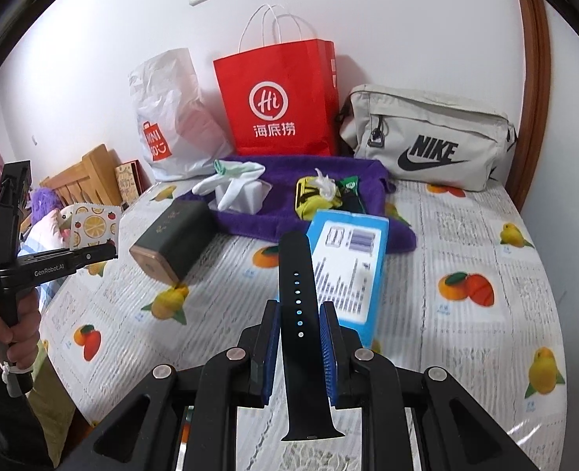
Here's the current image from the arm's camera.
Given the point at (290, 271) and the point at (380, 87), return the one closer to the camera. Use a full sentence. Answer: Of the two, the point at (290, 271) and the point at (380, 87), the one nearest the camera is the point at (290, 271).
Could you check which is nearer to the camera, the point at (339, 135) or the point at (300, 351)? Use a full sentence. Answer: Depth-wise, of the point at (339, 135) and the point at (300, 351), the nearer is the point at (300, 351).
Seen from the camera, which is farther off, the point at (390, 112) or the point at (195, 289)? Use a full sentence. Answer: Of the point at (390, 112) and the point at (195, 289), the more distant from the viewpoint is the point at (390, 112).
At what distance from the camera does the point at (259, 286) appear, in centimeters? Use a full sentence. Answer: The camera is separated from the point at (259, 286) by 29.8 cm.
